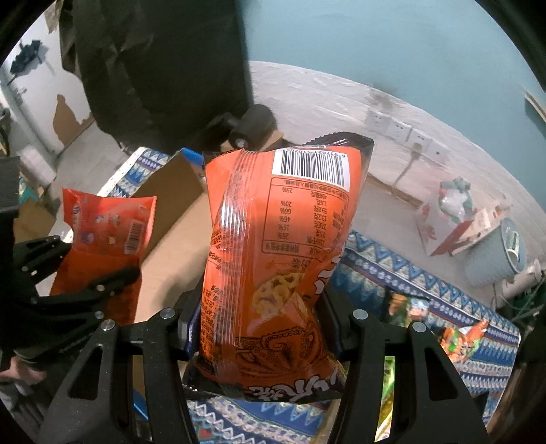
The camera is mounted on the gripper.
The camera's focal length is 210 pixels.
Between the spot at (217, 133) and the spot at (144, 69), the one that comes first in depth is the spot at (144, 69).
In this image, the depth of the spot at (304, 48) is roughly 0.539 m.
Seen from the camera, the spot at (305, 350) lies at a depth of 0.071 m.
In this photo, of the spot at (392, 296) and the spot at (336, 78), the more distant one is the spot at (336, 78).
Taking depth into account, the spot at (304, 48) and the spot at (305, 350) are 0.807 m apart.
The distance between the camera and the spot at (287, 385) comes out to 0.066 m.
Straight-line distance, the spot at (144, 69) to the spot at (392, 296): 0.741 m.
